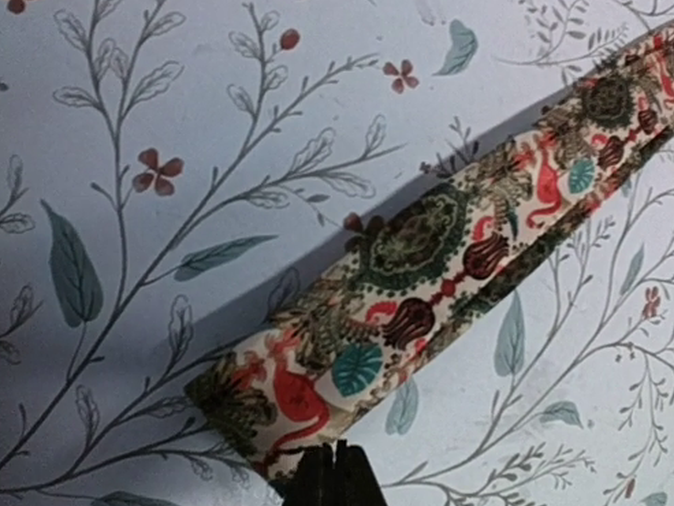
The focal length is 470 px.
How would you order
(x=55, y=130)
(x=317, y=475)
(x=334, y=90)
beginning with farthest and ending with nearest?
1. (x=334, y=90)
2. (x=55, y=130)
3. (x=317, y=475)

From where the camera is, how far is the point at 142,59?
0.392ft

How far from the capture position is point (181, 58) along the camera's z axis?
12.3 centimetres

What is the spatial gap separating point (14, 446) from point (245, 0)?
15.1cm

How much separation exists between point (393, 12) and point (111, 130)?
100 millimetres

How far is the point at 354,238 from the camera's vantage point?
0.137 m

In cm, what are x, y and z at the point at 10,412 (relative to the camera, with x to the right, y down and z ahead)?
(-9.1, 4.6, 10.4)

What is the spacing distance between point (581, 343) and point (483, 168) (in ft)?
0.272

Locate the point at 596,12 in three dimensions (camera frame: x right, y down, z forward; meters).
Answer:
(0.127, -0.114, 0.181)

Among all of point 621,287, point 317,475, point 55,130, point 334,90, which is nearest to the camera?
point 317,475

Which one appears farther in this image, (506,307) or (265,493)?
(506,307)

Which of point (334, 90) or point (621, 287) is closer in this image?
point (334, 90)

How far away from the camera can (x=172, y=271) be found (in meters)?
0.121

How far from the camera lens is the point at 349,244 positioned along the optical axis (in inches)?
5.39

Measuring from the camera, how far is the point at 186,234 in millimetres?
122

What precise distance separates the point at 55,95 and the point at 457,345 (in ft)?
0.477

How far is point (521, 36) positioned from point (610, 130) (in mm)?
52

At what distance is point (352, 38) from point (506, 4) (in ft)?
0.244

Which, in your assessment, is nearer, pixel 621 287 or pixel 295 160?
pixel 295 160

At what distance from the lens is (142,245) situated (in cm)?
11.9

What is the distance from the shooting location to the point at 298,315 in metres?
0.122

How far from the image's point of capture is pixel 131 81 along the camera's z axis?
11.8 cm

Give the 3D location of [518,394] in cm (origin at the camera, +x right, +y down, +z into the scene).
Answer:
(6.5, 5.1, 15.4)
